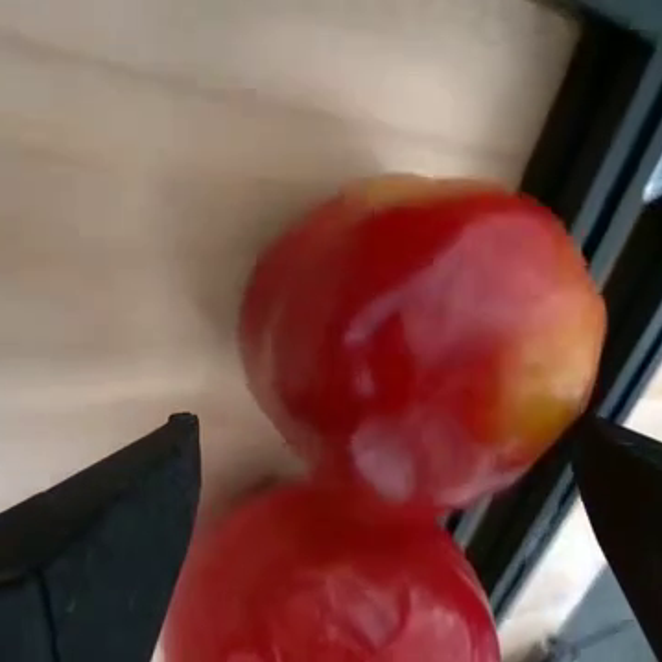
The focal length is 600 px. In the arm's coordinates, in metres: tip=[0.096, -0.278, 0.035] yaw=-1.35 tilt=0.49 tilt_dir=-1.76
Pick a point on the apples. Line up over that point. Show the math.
Apples: at (428, 351)
Spot straight below the gripper: (397, 435)
Gap right in the picture ≈ 0.002 m
Gap up in the picture ≈ 0.021 m
Picture right, in the arm's axes = (cos(yaw), sin(yaw)) = (cos(-1.35), sin(-1.35)) = (0.219, -0.976)
Picture up, in the arm's axes = (-sin(yaw), cos(yaw)) = (0.976, 0.219)
Move = gap right * picture right + gap up * picture up = 0.002 * (0.219, -0.976) + 0.021 * (0.976, 0.219) = (0.021, 0.003) m
Target = tip + move = (0.096, -0.278) + (0.021, 0.003) = (0.117, -0.275) m
Length of the move = sqrt(0.021^2 + 0.003^2) = 0.021 m
Lined up before the move (within 0.02 m)? 0.021 >= 0.02, so no
